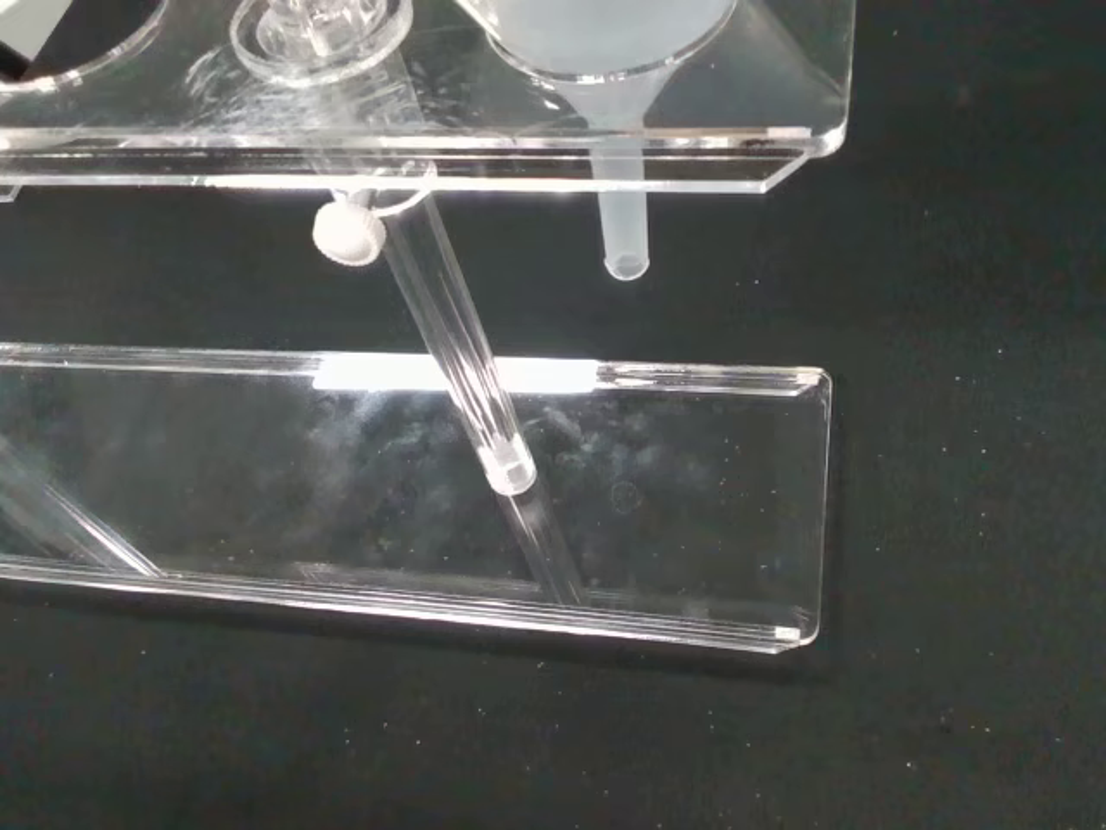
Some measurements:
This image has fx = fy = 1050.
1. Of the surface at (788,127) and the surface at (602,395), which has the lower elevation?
surface at (602,395)
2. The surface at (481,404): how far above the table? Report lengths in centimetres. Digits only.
5.4
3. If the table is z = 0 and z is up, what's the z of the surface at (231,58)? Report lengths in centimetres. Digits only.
18.0
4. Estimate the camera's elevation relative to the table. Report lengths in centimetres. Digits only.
29.1
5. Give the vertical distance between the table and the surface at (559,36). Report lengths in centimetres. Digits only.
19.1
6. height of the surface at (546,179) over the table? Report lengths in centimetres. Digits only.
17.1
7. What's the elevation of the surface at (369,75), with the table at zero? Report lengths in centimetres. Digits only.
17.9
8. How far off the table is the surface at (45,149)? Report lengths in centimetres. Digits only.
18.0
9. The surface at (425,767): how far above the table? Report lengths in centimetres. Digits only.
0.0
